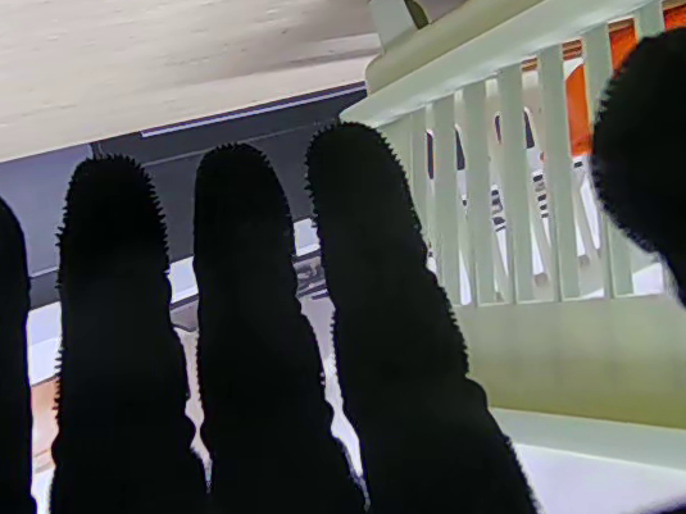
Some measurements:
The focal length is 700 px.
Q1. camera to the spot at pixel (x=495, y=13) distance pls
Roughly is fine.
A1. It's roughly 27 cm from the lens.

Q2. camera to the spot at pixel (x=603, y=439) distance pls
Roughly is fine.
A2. It's roughly 22 cm from the lens.

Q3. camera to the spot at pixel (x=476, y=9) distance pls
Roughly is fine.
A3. It's roughly 28 cm from the lens.

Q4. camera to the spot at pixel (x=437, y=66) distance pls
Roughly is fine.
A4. It's roughly 29 cm from the lens.

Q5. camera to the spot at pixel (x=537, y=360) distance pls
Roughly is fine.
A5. It's roughly 25 cm from the lens.

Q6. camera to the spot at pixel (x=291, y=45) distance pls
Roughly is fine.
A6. It's roughly 39 cm from the lens.

